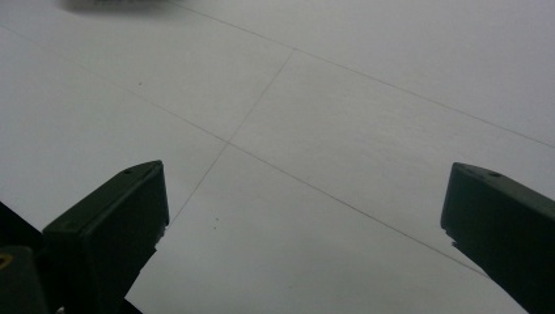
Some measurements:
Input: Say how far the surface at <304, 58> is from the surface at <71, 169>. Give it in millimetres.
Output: About 185 millimetres
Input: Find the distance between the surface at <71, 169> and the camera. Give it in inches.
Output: About 7.7 inches
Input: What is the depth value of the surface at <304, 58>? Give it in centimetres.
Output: About 21.8 centimetres
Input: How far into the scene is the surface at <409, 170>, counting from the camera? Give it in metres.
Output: About 0.177 metres
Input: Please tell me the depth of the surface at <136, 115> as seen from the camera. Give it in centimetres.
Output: About 20.9 centimetres
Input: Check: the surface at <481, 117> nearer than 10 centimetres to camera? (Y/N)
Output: N
